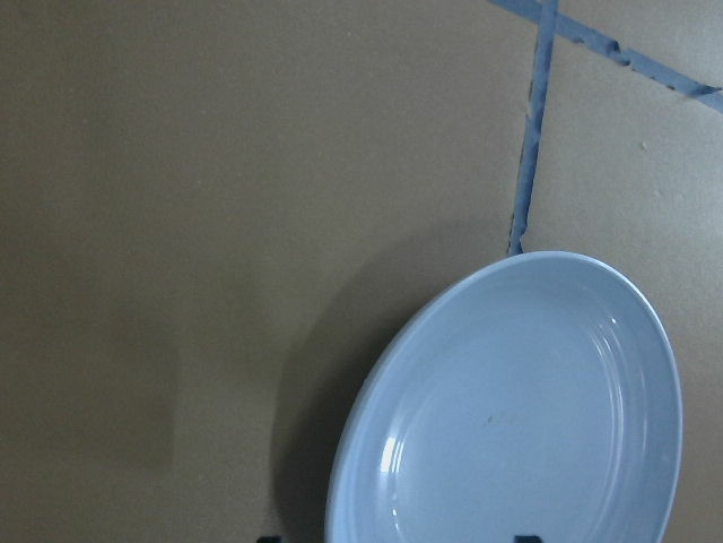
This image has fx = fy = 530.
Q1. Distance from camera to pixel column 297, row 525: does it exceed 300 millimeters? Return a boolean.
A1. false

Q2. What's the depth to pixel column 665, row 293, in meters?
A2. 0.300

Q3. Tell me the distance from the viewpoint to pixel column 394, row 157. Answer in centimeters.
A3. 21.1

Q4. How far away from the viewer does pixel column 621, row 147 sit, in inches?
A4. 10.8

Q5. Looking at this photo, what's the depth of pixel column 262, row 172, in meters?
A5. 0.187

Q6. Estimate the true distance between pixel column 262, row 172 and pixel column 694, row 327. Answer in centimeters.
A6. 27.7

